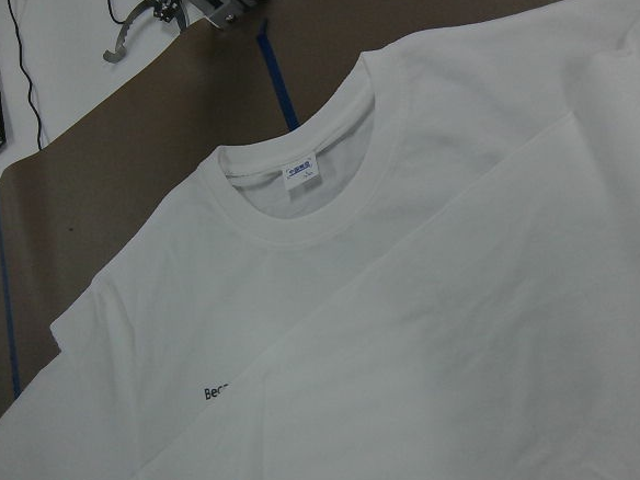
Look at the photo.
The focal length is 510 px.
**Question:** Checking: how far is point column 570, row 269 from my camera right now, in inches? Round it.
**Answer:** 12 in.

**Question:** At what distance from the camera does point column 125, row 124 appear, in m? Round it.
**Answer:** 0.52 m.

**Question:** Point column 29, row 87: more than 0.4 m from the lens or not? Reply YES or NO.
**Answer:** YES.

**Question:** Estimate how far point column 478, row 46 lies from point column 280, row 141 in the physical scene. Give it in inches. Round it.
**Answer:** 7 in.

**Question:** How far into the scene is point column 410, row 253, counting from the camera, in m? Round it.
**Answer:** 0.35 m.

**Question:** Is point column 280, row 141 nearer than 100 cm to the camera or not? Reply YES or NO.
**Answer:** YES.

